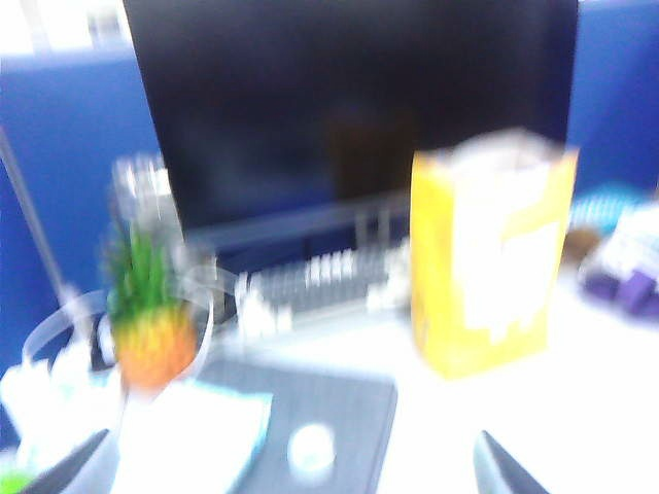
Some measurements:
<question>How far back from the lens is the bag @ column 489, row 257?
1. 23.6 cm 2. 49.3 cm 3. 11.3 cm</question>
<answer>2</answer>
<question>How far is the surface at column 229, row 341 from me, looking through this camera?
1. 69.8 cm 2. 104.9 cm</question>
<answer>1</answer>
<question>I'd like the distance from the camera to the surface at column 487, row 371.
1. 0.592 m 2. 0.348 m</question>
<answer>1</answer>
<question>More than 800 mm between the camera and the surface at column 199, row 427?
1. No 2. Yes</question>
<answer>1</answer>
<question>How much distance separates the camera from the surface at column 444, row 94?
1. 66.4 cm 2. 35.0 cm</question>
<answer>1</answer>
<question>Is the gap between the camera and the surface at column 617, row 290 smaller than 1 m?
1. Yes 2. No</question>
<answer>1</answer>
